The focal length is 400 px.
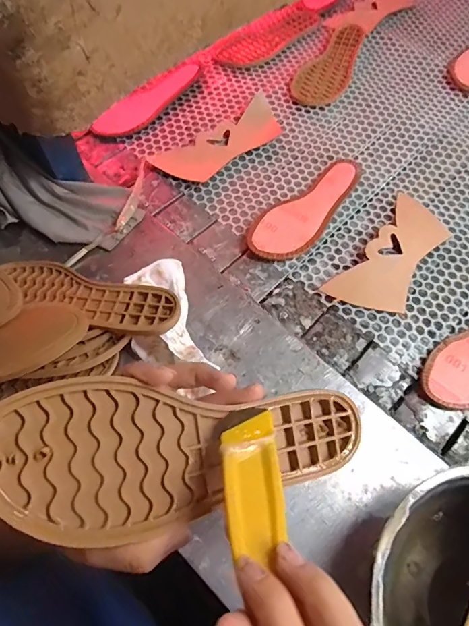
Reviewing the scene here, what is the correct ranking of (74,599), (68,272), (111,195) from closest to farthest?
1. (74,599)
2. (68,272)
3. (111,195)

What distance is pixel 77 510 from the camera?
0.696 ft

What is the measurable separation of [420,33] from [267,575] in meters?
0.92

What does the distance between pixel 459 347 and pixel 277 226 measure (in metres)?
0.27

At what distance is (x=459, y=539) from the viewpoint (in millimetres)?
358

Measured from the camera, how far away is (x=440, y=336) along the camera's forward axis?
49.0cm

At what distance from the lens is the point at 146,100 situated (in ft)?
2.15

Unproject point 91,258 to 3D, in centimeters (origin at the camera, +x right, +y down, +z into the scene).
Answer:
(-17.6, -6.7, 49.5)

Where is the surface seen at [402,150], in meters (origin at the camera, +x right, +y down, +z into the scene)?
(0.261, -0.252, 0.625)

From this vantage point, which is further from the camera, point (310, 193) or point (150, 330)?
point (310, 193)

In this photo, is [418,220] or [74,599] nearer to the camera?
[74,599]

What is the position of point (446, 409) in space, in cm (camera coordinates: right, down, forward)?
(23.9, 10.9, 45.5)

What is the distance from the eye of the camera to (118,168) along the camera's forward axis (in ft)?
1.96

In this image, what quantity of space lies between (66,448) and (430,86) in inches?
30.67

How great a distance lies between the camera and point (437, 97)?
0.68 m

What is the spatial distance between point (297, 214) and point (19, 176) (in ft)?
1.20

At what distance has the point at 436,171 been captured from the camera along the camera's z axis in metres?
0.61

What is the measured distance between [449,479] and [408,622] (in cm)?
12.5

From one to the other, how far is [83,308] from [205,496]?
263 millimetres

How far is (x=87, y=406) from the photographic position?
0.736ft

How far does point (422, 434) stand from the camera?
443 millimetres

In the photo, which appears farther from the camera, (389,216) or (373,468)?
(389,216)

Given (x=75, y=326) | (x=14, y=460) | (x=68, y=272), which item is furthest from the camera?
(x=68, y=272)
